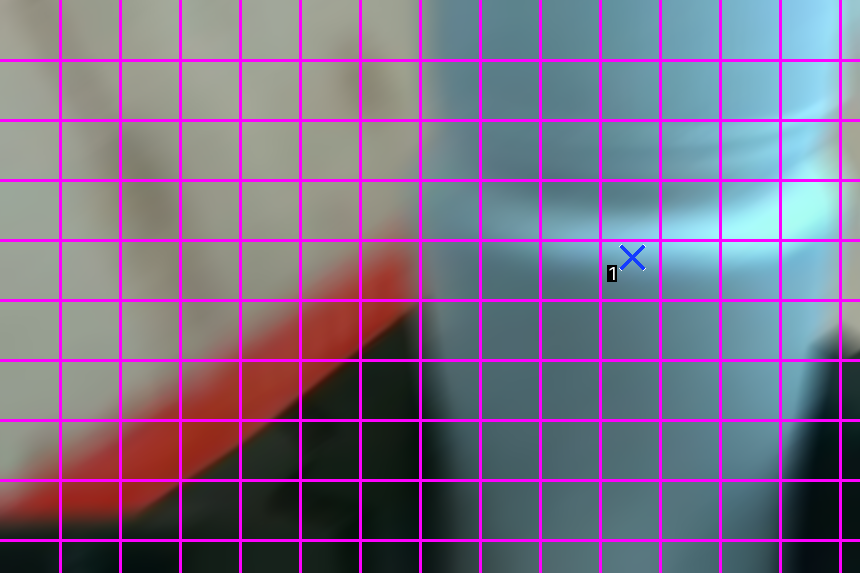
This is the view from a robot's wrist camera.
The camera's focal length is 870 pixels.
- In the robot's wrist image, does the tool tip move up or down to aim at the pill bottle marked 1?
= up
